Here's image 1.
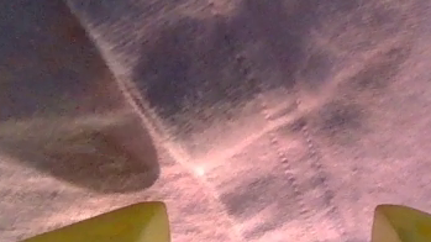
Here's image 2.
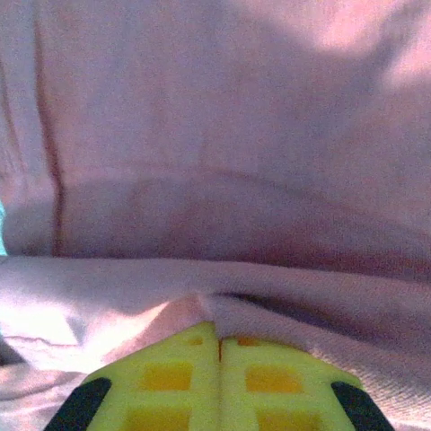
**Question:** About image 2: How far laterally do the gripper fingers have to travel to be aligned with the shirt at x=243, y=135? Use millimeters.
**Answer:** 7 millimetres to the right

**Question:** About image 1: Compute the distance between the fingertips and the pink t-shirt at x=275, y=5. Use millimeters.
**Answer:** roughly 46 millimetres

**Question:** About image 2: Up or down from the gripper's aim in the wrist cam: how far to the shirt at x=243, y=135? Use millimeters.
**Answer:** 43 millimetres up

